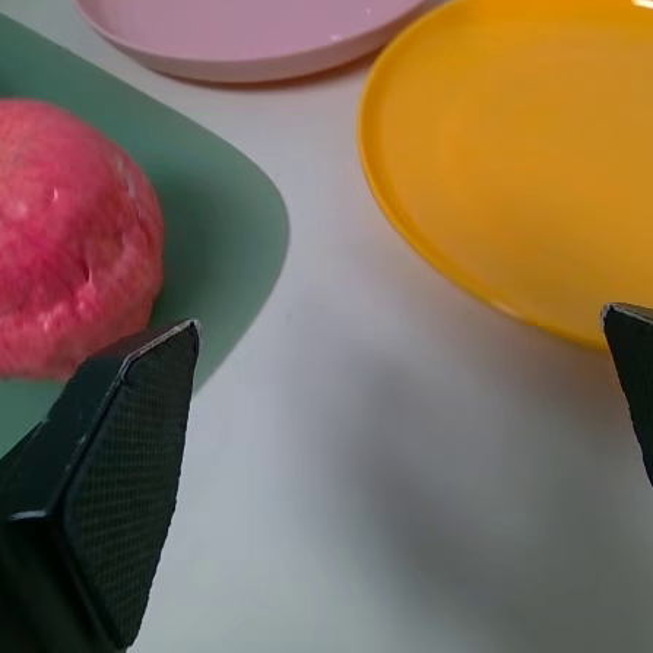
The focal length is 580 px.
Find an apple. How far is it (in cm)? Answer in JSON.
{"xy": [8, 237], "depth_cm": 13.3}
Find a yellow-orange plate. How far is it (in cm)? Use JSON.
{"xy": [585, 143], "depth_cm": 23.5}
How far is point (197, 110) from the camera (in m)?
0.27
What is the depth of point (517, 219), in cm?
21.3
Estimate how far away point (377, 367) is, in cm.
18.7
